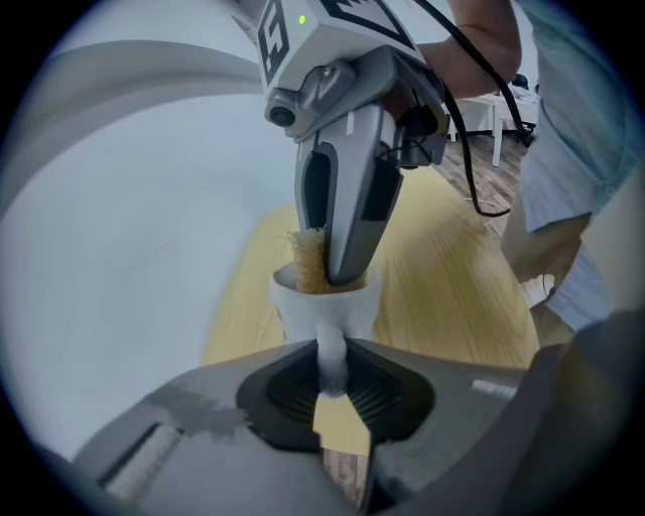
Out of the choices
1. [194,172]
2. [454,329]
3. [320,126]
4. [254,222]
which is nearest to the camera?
[320,126]

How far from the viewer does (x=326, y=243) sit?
0.090 m

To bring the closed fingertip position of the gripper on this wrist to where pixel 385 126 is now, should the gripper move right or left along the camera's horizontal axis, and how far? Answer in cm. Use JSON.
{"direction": "right", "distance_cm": 1.9}

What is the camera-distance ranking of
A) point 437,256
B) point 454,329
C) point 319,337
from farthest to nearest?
1. point 437,256
2. point 454,329
3. point 319,337

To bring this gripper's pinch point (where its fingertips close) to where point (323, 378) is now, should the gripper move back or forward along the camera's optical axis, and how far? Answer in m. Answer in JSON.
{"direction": "back", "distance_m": 0.029}

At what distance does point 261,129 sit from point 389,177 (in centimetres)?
95.4

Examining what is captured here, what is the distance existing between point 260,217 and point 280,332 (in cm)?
52.9

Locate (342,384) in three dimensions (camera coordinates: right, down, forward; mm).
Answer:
(11, 82, 82)

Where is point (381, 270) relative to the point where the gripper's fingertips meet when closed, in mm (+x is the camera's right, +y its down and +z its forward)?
(73, -36, 104)

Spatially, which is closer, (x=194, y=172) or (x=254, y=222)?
(x=194, y=172)

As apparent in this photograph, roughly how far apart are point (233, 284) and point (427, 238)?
0.464 meters

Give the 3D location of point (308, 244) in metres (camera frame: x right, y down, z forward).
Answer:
(-0.010, -0.009, 0.090)

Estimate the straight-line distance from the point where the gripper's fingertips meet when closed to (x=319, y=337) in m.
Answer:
0.016

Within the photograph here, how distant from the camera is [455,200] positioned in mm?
214

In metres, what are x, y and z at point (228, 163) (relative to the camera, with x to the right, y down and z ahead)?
(-0.385, -0.377, 0.482)

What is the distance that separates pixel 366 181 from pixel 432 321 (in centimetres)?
16.8

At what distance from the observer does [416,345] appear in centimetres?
13.8

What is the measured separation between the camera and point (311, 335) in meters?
0.109

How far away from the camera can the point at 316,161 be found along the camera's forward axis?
3.87 inches

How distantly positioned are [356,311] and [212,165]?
2.091 ft

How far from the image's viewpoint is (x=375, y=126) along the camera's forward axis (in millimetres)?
51

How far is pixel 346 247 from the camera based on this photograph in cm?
7.7

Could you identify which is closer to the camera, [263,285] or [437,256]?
[437,256]

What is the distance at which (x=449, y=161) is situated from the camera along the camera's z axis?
1268mm

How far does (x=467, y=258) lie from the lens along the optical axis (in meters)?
0.158

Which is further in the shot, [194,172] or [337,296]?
[194,172]

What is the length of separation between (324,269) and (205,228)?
464 mm
